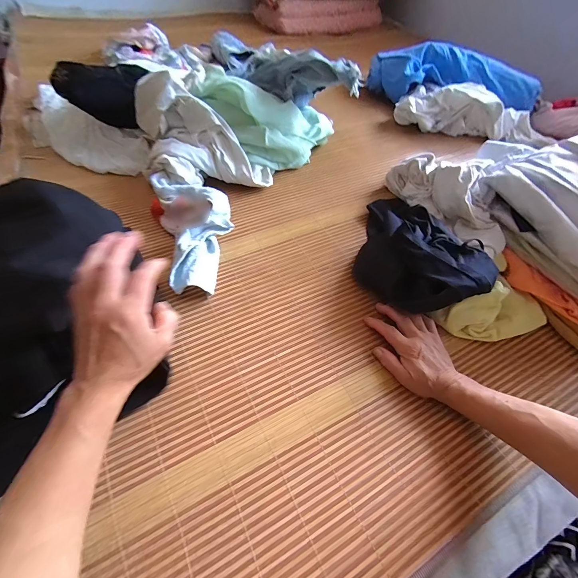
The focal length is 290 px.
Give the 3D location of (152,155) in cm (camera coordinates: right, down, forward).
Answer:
(-26.6, -26.1, 57.0)

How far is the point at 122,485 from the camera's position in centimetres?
30.9

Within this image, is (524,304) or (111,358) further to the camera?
(524,304)

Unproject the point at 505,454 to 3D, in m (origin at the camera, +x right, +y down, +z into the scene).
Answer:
(0.261, 0.199, 0.352)

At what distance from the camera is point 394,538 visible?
301 mm

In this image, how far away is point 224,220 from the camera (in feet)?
1.640

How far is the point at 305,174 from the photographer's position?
66.4 centimetres

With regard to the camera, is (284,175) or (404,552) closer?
(404,552)

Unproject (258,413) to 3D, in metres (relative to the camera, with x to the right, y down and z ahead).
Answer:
(-0.037, 0.153, 0.360)

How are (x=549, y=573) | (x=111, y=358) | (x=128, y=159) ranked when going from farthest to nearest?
(x=128, y=159), (x=549, y=573), (x=111, y=358)

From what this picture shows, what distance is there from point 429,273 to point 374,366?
0.500 feet

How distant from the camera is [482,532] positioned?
0.314 m

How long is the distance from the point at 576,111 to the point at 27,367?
1.299 m

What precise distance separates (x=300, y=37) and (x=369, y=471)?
5.296 ft

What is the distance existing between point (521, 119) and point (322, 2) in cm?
99.1

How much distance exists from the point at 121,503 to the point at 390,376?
13.64 inches

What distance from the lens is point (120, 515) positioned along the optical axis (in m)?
0.295

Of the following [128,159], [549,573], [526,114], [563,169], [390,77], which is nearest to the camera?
[549,573]

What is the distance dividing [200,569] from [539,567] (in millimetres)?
406

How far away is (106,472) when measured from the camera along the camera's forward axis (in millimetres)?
313

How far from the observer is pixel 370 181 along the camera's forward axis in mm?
662

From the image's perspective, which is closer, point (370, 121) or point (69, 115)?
point (69, 115)

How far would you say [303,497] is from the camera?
32.0 centimetres
